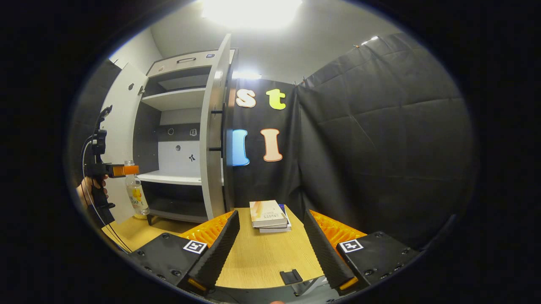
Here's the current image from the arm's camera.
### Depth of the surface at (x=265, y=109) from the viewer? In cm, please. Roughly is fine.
Somewhere near 117 cm.

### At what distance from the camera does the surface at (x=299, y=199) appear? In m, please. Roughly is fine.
1.14 m from the camera.

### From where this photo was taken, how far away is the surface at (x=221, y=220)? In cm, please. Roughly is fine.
Close to 12 cm.

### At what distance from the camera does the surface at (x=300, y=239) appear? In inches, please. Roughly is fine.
The camera is 21 in from the surface at (x=300, y=239).

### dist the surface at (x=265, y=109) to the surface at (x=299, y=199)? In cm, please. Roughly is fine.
My estimate is 100 cm.

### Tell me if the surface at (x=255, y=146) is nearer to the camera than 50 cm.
No

